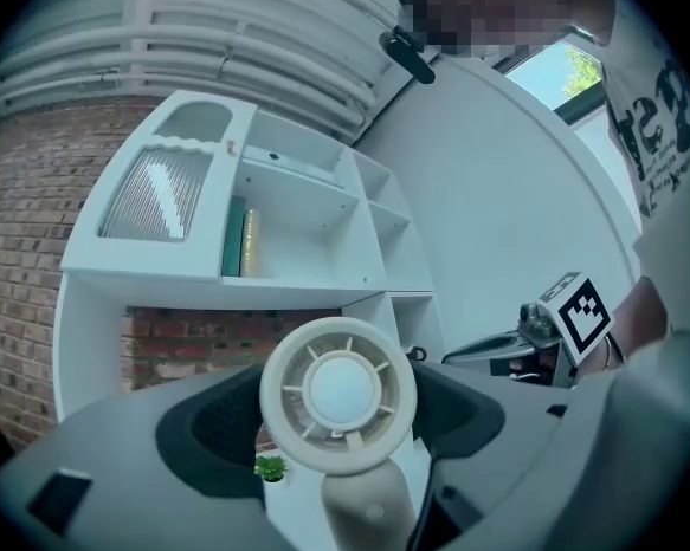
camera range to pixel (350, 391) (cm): 6.2
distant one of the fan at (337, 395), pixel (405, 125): pixel (405, 125)
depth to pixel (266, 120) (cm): 52.0
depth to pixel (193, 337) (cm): 43.6
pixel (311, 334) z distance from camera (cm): 7.3
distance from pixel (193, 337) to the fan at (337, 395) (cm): 61.7
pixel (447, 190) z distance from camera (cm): 83.7
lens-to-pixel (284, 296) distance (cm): 39.9
